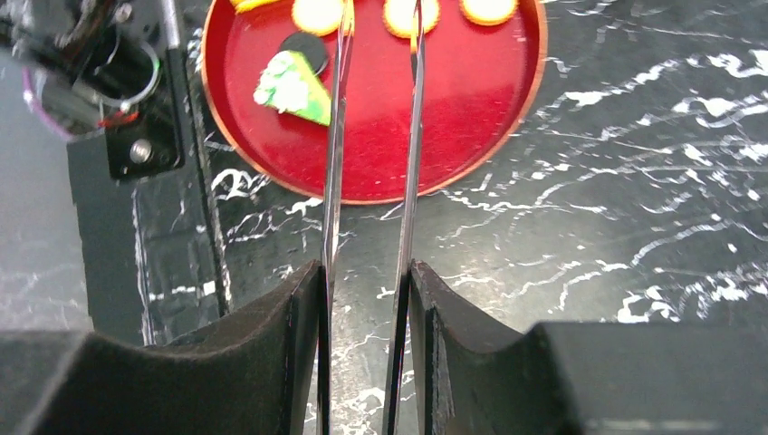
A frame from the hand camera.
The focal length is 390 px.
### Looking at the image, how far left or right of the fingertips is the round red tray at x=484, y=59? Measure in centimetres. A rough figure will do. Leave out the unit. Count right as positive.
10

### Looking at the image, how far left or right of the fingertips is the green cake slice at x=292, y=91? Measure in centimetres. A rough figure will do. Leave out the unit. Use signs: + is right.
-6

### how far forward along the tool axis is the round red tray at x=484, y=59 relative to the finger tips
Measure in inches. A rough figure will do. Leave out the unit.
10

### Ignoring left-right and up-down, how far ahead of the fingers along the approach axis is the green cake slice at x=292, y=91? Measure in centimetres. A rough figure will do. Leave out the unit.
20

